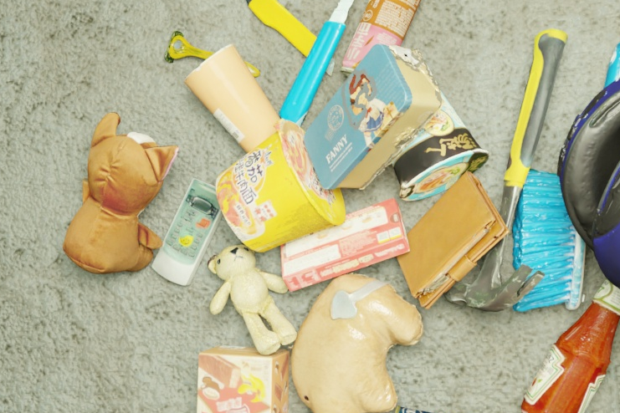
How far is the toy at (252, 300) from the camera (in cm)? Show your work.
Opposite edges: (208, 261), (295, 339)
True size across the view ≈ 14.1 cm
Size in pixels = √((295 - 208)² + (339 - 261)²) = 117 px
Focal length ≈ 770 px
Distance from the camera = focal length × true size / size in pixels = 770 × 14.1 / 117 = 92.8 cm
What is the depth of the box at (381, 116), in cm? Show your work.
Opposite edges: (422, 61), (318, 179)
True size across the view ≈ 17.5 cm
Size in pixels = √((422 - 318)² + (179 - 61)²) = 157 px
Distance from the camera = focal length × true size / size in pixels = 770 × 17.5 / 157 = 85.8 cm
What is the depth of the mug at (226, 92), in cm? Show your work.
Opposite edges: (205, 59), (268, 137)
True size across the view ≈ 12.5 cm
Size in pixels = √((268 - 205)² + (137 - 59)²) = 100 px
Distance from the camera = focal length × true size / size in pixels = 770 × 12.5 / 100 = 96.2 cm
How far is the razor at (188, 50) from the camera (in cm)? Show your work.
Opposite edges: (165, 55), (260, 71)
True size across the view ≈ 12.7 cm
Size in pixels = √((260 - 165)² + (71 - 55)²) = 96 px
Distance from the camera = focal length × true size / size in pixels = 770 × 12.7 / 96 = 101.9 cm
